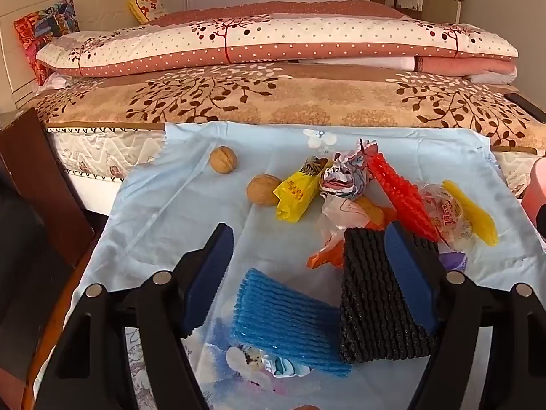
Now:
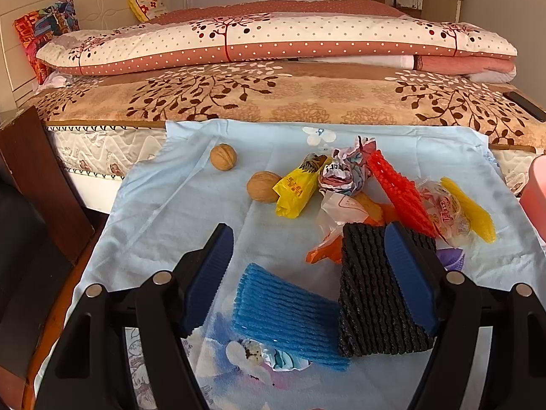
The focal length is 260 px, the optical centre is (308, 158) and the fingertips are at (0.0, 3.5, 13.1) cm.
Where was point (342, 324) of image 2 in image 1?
[343, 330]
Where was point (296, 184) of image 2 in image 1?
[297, 188]
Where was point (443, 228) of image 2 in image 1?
[445, 232]
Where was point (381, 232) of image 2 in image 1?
[382, 236]
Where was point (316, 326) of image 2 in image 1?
[317, 332]
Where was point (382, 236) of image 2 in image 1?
[383, 240]
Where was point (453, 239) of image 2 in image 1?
[455, 243]
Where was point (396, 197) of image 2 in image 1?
[398, 201]
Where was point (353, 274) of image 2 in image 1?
[354, 280]
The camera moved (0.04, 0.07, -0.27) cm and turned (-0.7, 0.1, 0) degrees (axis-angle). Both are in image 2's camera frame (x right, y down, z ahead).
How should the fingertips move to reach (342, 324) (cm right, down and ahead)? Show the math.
Match in image 1: (343, 330)
Lens distortion: too large to triangulate
Depth by eye ≈ 13.7 cm
Right of the camera ≈ 2.1 cm
Down from the camera ≈ 10.4 cm
Offset = (right, down, depth) - fingertips = (2.1, 10.4, 13.7) - (0.0, 3.5, 13.1) = (2.1, 6.9, 0.6) cm
If I closed now, would that point be between the fingertips? no
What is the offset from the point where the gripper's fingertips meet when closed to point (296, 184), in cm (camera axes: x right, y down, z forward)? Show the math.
Match in image 1: (297, 188)
Lens distortion: small
With the camera's turn undone = (297, 188) rotated by (0.7, -0.1, 0) degrees = (297, 185)
Shift in x = 297 - 296 = 1 px, too small to triangulate
Depth by eye ≈ 26.1 cm
Right of the camera = (x - centre x) × depth / focal length = (296 - 308) × 26.1 / 260 = -1.2 cm
Down from the camera = (y - centre y) × depth / focal length = (184 - 158) × 26.1 / 260 = 2.6 cm
Offset = (right, down, depth) - fingertips = (-1.2, 2.6, 26.1) - (0.0, 3.5, 13.1) = (-1.2, -0.9, 13.0) cm
If I closed now, would that point be between the fingertips? no
